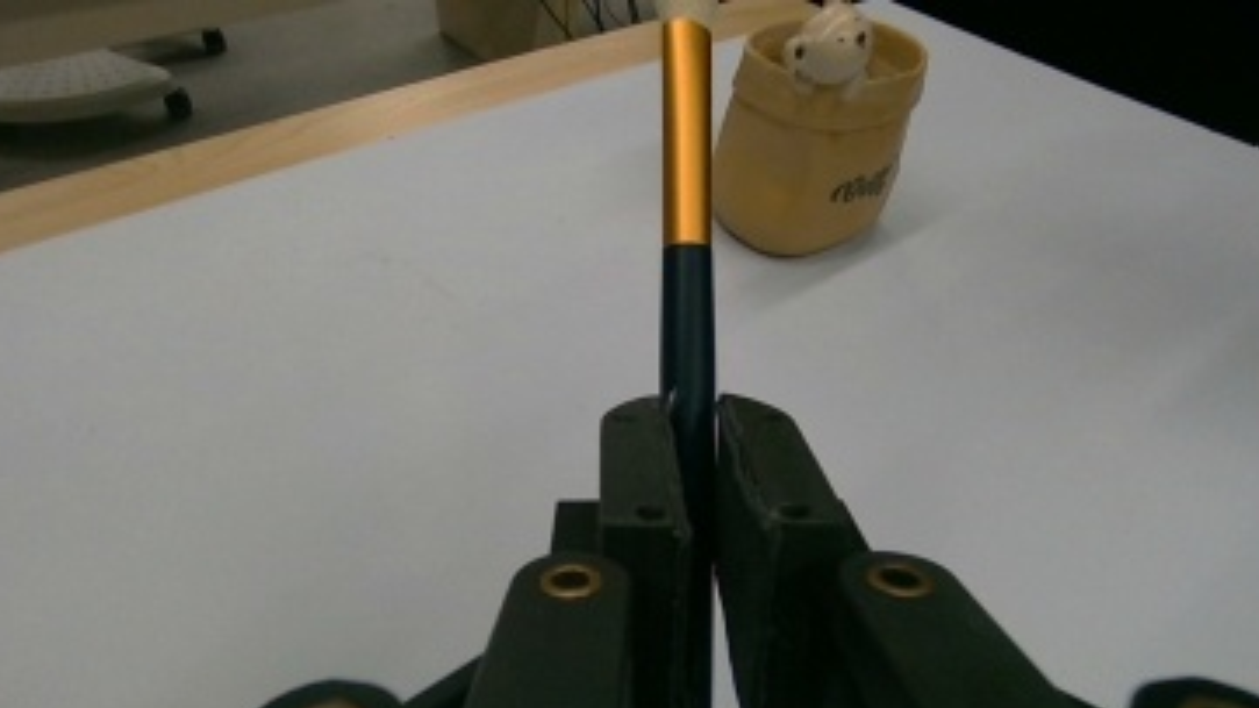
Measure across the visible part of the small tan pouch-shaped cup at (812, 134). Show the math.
Actual span ≈ 7.5 cm
Edges: (728, 110), (898, 160)
Span in pixels = √((898 - 728)² + (160 - 110)²) = 177 px
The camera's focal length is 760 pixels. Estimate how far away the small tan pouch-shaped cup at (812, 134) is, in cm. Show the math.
Depth = focal length × actual span / span in pixels = 760 × 7.5 / 177 = 32.2 cm
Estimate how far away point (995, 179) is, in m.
0.39
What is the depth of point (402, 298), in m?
0.31
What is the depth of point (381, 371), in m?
0.28
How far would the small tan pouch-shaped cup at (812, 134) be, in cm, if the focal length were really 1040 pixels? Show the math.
Depth = focal length × actual span / span in pixels = 1040 × 7.5 / 177 = 44.1 cm
